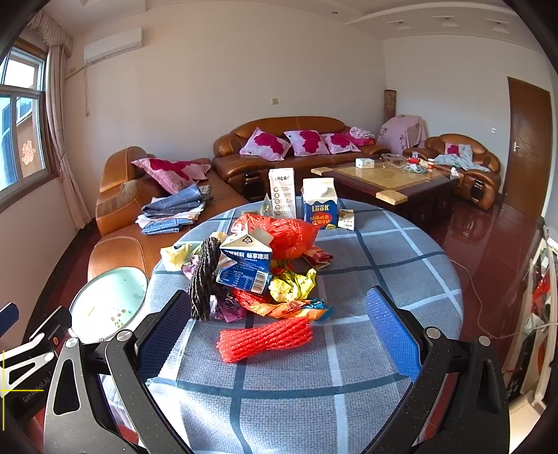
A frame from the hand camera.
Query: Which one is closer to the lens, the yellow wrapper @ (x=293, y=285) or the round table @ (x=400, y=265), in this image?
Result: the yellow wrapper
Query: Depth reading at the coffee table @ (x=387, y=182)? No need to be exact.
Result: 1262 millimetres
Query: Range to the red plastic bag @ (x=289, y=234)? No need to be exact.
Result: 315 millimetres
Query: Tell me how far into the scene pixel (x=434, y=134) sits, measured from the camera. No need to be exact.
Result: 2768 millimetres
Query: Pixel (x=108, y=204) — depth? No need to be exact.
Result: 1043 millimetres
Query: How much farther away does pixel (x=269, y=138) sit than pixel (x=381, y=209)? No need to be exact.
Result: 1779 millimetres
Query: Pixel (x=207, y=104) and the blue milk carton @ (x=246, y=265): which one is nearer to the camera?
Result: the blue milk carton @ (x=246, y=265)
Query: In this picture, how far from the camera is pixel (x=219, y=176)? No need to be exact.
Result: 2003 millimetres
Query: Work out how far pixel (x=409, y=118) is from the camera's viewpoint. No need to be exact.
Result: 2951 millimetres
